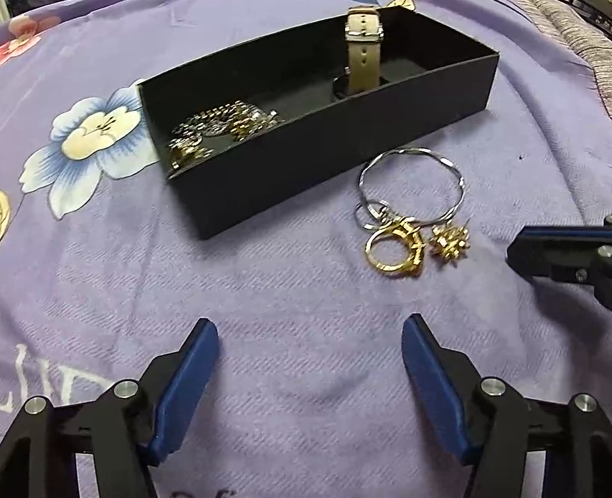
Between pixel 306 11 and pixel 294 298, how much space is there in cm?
29.6

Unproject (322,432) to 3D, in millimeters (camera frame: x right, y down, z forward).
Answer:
(5, 63, 105)

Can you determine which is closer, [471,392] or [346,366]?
[471,392]

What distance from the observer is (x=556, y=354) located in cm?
10.7

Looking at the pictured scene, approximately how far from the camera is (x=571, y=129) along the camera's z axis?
6.64 inches

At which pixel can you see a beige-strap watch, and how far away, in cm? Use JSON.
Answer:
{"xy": [363, 49], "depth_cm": 15.2}

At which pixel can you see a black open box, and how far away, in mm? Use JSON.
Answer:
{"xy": [368, 124], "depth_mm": 148}

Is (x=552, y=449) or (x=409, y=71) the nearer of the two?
(x=552, y=449)

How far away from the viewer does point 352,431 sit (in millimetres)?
104

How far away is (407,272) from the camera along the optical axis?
134 millimetres

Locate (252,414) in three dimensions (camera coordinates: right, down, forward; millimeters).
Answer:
(-19, 58, 108)

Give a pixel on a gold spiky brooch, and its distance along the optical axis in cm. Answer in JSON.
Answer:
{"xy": [449, 242], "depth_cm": 13.7}

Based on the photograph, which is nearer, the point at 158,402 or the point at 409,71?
the point at 158,402

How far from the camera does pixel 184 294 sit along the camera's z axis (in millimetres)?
134

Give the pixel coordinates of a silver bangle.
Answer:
(409, 183)

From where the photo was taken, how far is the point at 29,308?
0.126 metres

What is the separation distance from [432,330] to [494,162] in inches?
4.11

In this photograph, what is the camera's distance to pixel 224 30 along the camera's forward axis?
271 mm

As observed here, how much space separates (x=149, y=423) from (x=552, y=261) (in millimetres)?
142

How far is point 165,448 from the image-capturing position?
0.066m

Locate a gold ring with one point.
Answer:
[393,247]

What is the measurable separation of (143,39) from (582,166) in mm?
400
